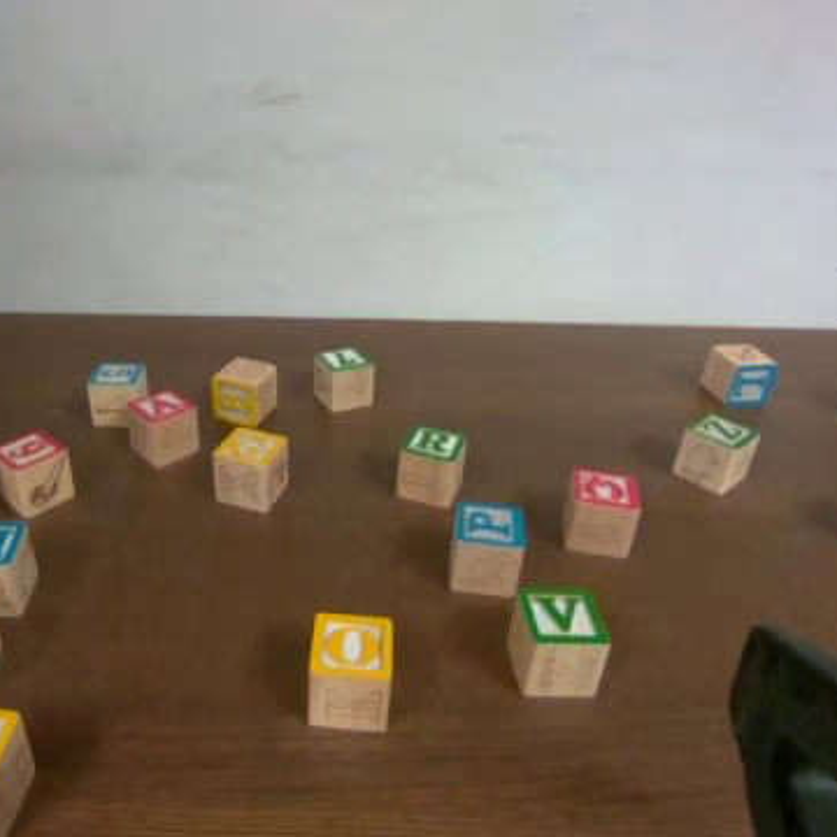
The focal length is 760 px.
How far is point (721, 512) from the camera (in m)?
0.410
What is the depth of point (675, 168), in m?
0.565
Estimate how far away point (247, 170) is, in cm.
57.3
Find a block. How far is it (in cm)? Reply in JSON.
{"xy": [352, 654], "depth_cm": 28.2}
